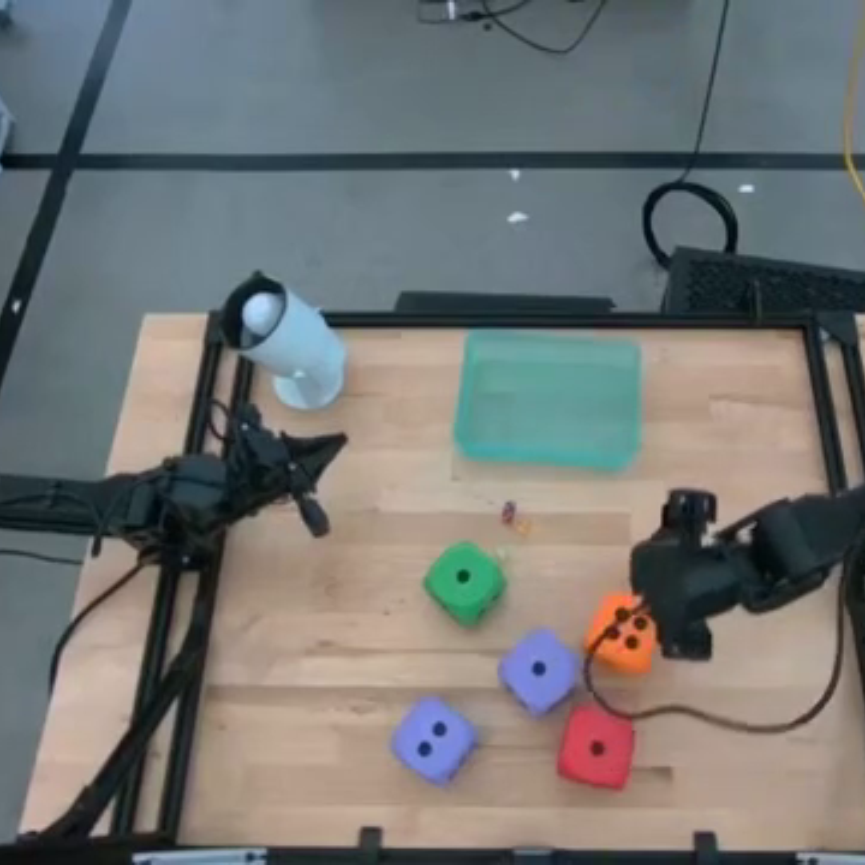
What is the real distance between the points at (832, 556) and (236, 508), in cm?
63.8
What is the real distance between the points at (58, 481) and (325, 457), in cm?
28.9
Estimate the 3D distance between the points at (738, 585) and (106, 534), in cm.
72.8
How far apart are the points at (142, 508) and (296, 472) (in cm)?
16.9
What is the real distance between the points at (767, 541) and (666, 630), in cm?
17.1
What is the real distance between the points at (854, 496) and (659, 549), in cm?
19.5
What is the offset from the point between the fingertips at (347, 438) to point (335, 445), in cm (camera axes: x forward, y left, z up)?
-1.6, 1.1, -0.9
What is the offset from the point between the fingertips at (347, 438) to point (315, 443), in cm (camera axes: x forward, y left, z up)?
-2.3, 3.3, -0.6
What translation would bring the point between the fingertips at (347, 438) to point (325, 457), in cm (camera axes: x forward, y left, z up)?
-2.9, 2.0, -2.3
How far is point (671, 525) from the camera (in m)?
0.83
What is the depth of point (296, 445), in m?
0.92
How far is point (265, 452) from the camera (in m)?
0.85
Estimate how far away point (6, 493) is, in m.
0.83
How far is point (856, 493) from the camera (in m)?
0.66
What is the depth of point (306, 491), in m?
0.92
